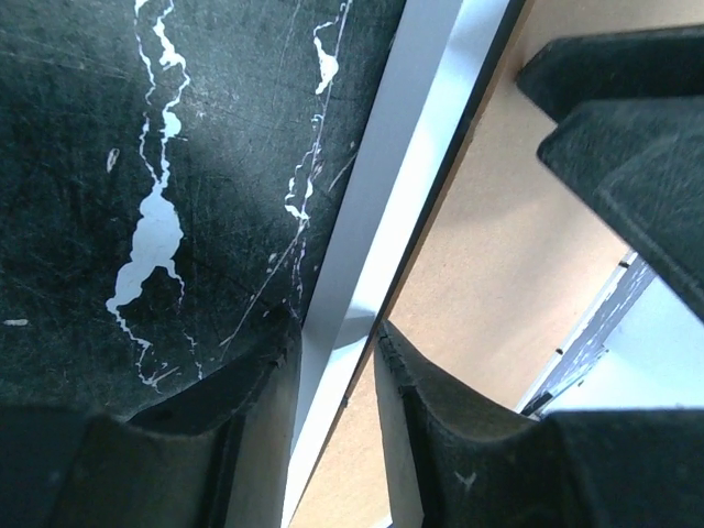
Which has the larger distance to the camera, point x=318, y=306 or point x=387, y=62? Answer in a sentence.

In terms of distance to the camera, between point x=318, y=306 and point x=387, y=62 the larger belongs to point x=318, y=306.

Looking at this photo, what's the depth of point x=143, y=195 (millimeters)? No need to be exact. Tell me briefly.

The camera is separated from point x=143, y=195 by 90 millimetres.

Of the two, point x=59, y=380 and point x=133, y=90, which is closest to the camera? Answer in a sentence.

Point x=59, y=380 and point x=133, y=90 differ in depth, and the closer of them is point x=133, y=90.

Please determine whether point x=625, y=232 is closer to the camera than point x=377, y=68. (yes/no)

yes

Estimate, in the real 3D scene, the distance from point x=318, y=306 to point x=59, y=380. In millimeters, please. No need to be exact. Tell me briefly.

The straight-line distance between point x=318, y=306 and point x=59, y=380 is 71 millimetres.

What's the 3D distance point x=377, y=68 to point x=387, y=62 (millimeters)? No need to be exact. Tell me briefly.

The estimated distance from point x=387, y=62 to point x=377, y=68 is 3 millimetres.

